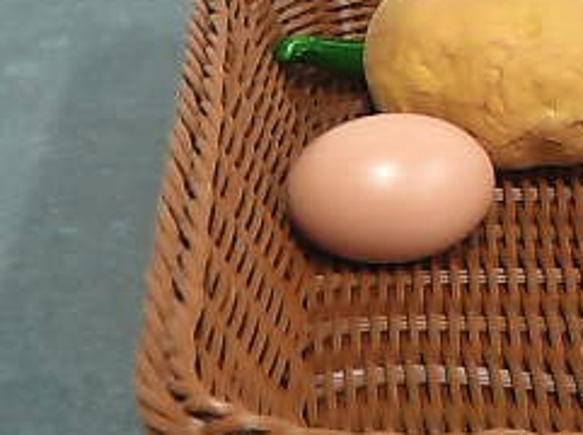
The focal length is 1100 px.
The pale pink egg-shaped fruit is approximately 2.3 inches in width.
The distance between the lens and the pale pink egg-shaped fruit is 12.0 inches.
